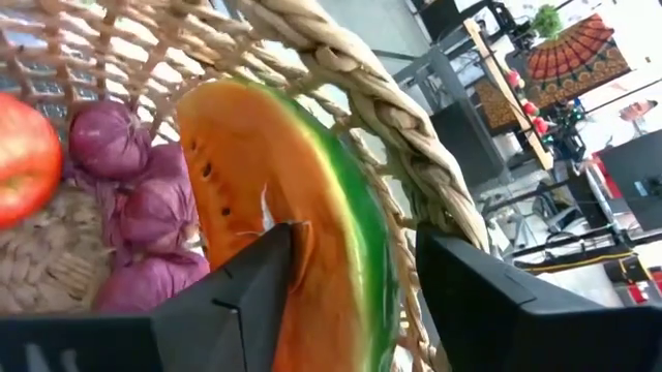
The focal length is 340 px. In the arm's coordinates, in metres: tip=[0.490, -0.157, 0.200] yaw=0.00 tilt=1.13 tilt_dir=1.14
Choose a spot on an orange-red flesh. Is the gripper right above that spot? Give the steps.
Orange-red flesh: at (327, 248)
Spot straight below the gripper: (359, 243)
Offset right in the picture ≈ -0.015 m
Offset up in the picture ≈ -0.007 m
Picture right, in the arm's axes = (cos(yaw), sin(yaw)) = (cos(0.00), sin(0.00)) = (1.000, 0.000)
Picture up, in the arm's axes = (-sin(yaw), cos(yaw)) = (0.000, 1.000)
Move = offset right · picture right + offset up · picture up = -0.015 · (1.000, 0.000) + (-0.007) · (0.000, 1.000) = (-0.015, -0.007) m
Goal = tip + move = (0.490, -0.157) + (-0.015, -0.007) = (0.475, -0.164) m
Length of the move = √((-0.015)² + (-0.007)²) = 0.017 m
Lined up (within 0.02 m)? 0.017 < 0.02, so yes
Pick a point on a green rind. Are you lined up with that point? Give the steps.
Green rind: at (382, 271)
Spot straight below the gripper: (359, 243)
Offset right in the picture ≈ 0.003 m
Offset up in the picture ≈ -0.010 m
Picture right, in the arm's axes = (cos(yaw), sin(yaw)) = (cos(0.00), sin(0.00)) = (1.000, 0.000)
Picture up, in the arm's axes = (-sin(yaw), cos(yaw)) = (0.000, 1.000)
Move = offset right · picture right + offset up · picture up = 0.003 · (1.000, 0.000) + (-0.010) · (0.000, 1.000) = (0.003, -0.010) m
Goal = tip + move = (0.490, -0.157) + (0.003, -0.010) = (0.493, -0.167) m
Length of the move = √(0.003² + (-0.010)²) = 0.010 m
Lined up (within 0.02 m)? 0.010 < 0.02, so yes
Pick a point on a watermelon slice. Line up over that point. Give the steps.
Watermelon slice: at (280, 166)
Spot straight below the gripper: (359, 243)
Offset right in the picture ≈ -0.030 m
Offset up in the picture ≈ 0.018 m
Picture right, in the arm's axes = (cos(yaw), sin(yaw)) = (cos(0.00), sin(0.00)) = (1.000, 0.000)
Picture up, in the arm's axes = (-sin(yaw), cos(yaw)) = (0.000, 1.000)
Move = offset right · picture right + offset up · picture up = -0.030 · (1.000, 0.000) + 0.018 · (0.000, 1.000) = (-0.030, 0.018) m
Goal = tip + move = (0.490, -0.157) + (-0.030, 0.018) = (0.460, -0.139) m
Length of the move = √((-0.030)² + 0.018²) = 0.035 m
Lined up to begin with (within 0.02 m)? 0.035 ≥ 0.02, so no
